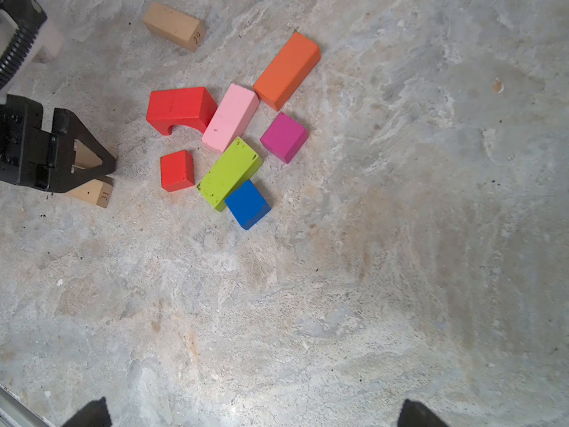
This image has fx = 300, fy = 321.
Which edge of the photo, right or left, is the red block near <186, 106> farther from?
right
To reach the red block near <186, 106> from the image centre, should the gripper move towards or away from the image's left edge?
towards
